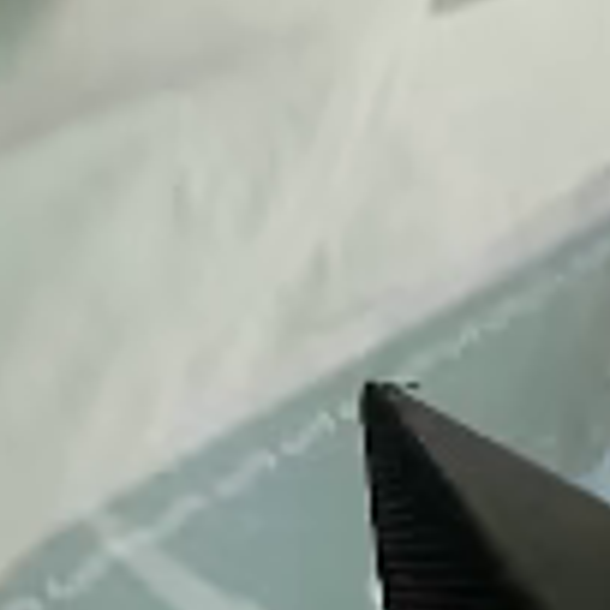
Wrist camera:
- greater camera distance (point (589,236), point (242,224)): point (589,236)
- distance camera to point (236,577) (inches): 17.6
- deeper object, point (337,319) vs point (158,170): point (337,319)
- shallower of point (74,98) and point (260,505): point (74,98)
